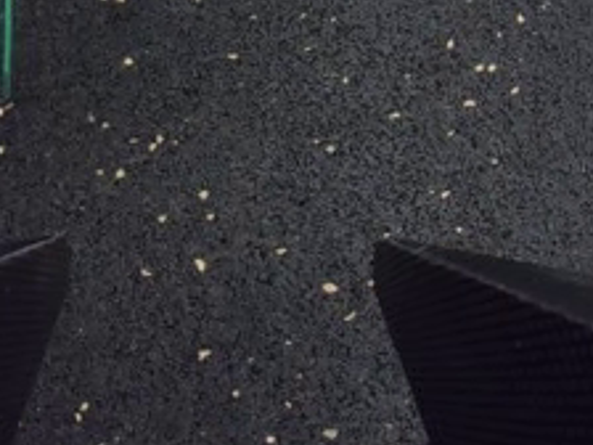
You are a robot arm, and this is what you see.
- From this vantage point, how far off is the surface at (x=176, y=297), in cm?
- 27.1 centimetres, roughly.
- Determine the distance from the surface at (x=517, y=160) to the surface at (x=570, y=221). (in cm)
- It comes to 4.0 centimetres.
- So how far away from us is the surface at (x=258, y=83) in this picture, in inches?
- Depth: 11.3 inches.
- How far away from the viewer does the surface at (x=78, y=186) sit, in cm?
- Maybe 28.1 centimetres.
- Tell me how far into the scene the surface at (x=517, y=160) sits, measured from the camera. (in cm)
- Somewhere near 27.5 centimetres.
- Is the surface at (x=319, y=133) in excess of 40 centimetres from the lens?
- No
